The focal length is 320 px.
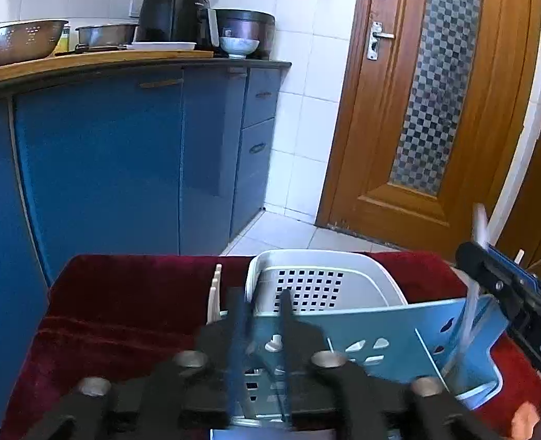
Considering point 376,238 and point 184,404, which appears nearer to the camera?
point 184,404

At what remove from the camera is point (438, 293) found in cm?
40.2

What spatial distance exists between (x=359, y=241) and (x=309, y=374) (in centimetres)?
158.9

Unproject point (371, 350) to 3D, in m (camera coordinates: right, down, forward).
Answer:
(0.065, 0.083, 0.184)

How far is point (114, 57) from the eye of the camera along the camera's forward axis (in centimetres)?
47.6

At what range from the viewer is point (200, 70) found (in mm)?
778

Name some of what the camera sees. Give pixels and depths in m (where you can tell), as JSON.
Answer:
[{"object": "white perforated basket", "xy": [319, 281], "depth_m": 0.316}, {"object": "pale chopstick", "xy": [214, 297]}, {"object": "light blue plastic caddy", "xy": [397, 338], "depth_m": 0.182}, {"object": "brown wooden door", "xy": [433, 68], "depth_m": 1.157}]

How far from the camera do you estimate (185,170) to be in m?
0.880

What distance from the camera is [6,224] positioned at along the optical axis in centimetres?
37.9

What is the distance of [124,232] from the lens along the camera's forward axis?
0.695 meters

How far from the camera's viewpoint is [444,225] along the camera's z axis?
1.420 meters

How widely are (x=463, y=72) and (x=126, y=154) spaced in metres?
1.362

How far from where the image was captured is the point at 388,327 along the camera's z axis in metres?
0.176

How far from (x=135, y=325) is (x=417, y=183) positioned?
142.8 centimetres

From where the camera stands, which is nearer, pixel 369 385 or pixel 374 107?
pixel 369 385

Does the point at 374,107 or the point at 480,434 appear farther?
the point at 374,107

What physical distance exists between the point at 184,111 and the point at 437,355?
0.778 m

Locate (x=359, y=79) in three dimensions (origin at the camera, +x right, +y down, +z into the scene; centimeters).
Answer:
(40.1, -62.6, 129.2)
